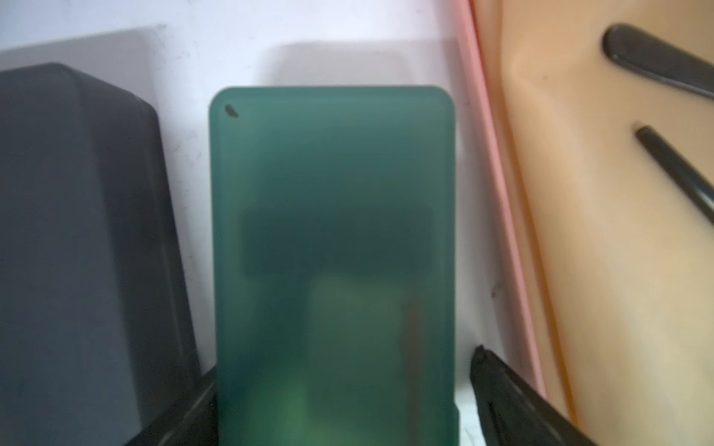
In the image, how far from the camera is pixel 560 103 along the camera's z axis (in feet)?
0.267

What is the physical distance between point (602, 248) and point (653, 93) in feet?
0.171

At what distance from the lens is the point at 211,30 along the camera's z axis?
0.296 feet

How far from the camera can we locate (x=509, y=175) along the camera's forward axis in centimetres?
8.5

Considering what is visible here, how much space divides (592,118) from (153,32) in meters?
0.156

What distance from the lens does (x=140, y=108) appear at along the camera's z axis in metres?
0.081

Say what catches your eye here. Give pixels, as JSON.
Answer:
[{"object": "single dark green case", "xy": [332, 174]}]

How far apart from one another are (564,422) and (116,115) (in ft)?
0.476

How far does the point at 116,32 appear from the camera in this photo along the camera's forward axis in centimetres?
9.1

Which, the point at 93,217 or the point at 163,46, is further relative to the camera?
the point at 163,46

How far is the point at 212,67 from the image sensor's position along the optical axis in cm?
9.1

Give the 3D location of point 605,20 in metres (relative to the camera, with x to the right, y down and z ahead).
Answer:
(0.080, -0.060, 0.081)

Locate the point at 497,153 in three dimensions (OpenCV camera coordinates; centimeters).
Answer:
(4.9, -2.2, 8.8)

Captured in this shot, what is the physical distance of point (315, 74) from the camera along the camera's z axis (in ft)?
0.297

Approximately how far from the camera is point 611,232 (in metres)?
0.081
